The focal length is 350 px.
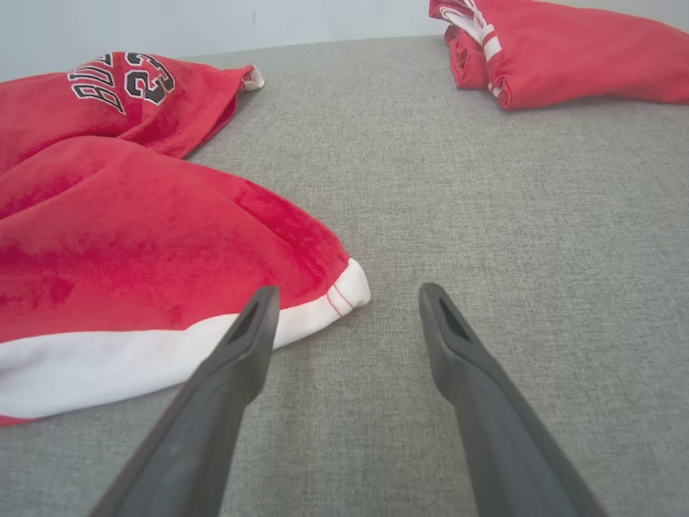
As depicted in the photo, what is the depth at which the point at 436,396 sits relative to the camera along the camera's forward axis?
4.69 inches

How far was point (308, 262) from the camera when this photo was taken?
0.15 meters

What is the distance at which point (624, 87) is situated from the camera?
219 millimetres

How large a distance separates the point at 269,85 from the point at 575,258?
247 mm

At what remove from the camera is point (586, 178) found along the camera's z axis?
0.18 m

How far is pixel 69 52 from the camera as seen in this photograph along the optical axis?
575 millimetres

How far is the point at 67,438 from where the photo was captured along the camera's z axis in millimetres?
123

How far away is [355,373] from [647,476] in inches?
3.85

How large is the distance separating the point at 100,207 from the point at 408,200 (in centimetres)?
13.4

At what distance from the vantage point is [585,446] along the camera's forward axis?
4.09 inches

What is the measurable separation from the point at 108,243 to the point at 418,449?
0.14 m

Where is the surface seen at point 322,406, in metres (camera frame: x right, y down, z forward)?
(-0.008, 0.052, 0.121)

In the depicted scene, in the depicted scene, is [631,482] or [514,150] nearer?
[631,482]

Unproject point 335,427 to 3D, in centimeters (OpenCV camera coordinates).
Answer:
(-0.3, 5.7, 11.6)

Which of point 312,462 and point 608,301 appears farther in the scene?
point 608,301

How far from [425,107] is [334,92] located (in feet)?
0.23

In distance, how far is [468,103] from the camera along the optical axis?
0.24 m

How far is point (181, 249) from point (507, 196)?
154 millimetres

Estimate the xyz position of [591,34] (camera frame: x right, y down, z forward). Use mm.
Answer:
(179, -163, 252)

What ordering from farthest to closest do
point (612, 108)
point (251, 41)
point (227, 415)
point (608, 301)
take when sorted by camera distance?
point (251, 41) → point (612, 108) → point (608, 301) → point (227, 415)

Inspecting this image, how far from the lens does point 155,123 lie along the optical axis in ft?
0.70

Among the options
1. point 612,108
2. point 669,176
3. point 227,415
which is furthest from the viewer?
point 612,108

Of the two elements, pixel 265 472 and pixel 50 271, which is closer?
pixel 265 472
